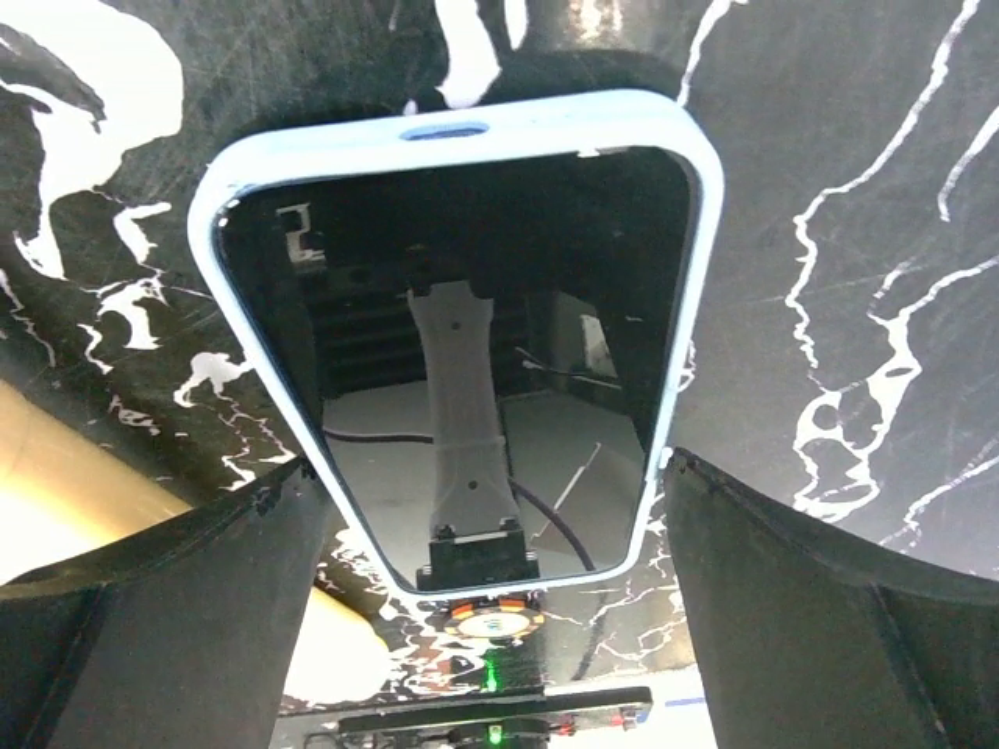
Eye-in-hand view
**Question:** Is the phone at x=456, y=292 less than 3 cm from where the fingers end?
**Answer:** No.

